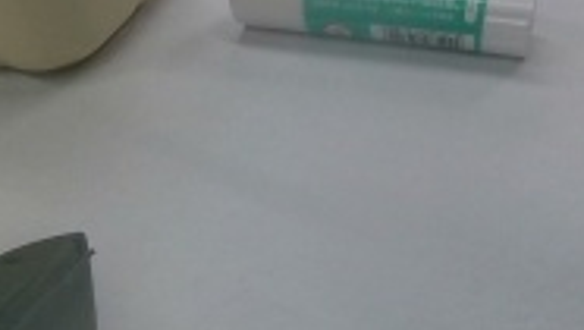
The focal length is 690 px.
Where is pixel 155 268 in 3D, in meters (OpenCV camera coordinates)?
(-0.033, 0.025, 0.166)

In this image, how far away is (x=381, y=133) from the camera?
0.639 ft

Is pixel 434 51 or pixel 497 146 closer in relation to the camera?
pixel 497 146

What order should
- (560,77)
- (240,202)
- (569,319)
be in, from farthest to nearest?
(560,77) > (240,202) > (569,319)

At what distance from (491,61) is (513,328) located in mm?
99

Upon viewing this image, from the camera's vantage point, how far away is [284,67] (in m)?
0.222

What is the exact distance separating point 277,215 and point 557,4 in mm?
131

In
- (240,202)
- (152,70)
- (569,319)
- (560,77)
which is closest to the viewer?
(569,319)

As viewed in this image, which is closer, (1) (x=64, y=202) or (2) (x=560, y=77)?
(1) (x=64, y=202)

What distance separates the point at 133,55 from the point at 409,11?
9.2 cm

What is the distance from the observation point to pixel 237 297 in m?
0.158

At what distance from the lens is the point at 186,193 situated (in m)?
0.184

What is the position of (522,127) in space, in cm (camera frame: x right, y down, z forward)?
(6.6, -1.1, 19.2)

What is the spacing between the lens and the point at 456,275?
15.6cm

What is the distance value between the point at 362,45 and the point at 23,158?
0.361 feet

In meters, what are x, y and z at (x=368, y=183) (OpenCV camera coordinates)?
(0.021, 0.005, 0.181)

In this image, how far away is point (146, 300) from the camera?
0.524 ft

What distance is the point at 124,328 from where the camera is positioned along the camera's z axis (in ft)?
0.506

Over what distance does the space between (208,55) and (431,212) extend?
0.324ft

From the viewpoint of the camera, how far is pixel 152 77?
8.84 inches

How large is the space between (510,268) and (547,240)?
0.53 inches

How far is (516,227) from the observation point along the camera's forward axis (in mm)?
165

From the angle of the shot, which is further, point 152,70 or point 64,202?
point 152,70
